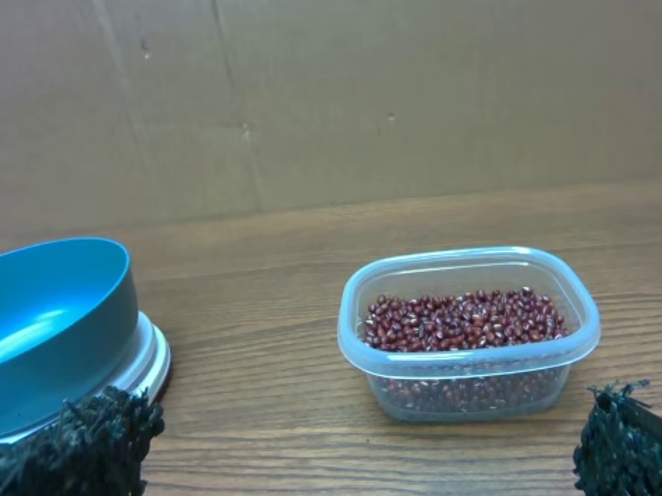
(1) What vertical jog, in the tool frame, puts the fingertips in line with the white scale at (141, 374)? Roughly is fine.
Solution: It's 15 cm down in the gripper's frame.
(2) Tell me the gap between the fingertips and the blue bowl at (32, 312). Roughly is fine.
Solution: That's about 39 cm.
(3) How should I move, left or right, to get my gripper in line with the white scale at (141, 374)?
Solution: Pretty sure it's left.
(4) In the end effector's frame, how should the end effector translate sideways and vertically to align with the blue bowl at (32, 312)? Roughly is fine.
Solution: Move 28 cm left and 13 cm down.
